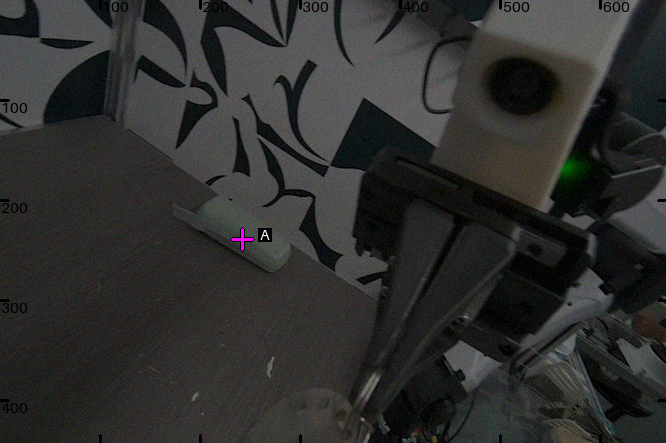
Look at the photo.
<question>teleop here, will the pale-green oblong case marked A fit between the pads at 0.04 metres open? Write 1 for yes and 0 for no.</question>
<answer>0</answer>
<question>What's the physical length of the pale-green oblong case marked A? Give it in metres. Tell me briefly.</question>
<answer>0.177 metres, roughly.</answer>
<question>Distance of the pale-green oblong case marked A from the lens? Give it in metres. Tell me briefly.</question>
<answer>Its depth is about 0.624 metres.</answer>
